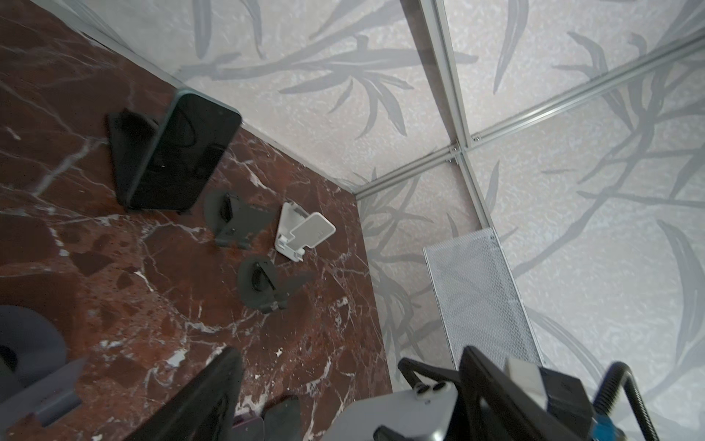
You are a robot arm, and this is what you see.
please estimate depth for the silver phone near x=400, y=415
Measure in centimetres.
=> 21.8 centimetres
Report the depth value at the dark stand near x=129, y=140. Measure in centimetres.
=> 30.5 centimetres
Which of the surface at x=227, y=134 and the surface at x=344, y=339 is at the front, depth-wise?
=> the surface at x=227, y=134
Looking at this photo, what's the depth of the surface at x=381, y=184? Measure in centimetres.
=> 87.1 centimetres
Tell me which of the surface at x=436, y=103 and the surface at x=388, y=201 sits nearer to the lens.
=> the surface at x=436, y=103
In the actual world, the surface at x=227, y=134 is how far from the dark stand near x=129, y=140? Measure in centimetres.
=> 13.2 centimetres
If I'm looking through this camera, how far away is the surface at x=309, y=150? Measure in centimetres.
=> 66.5 centimetres
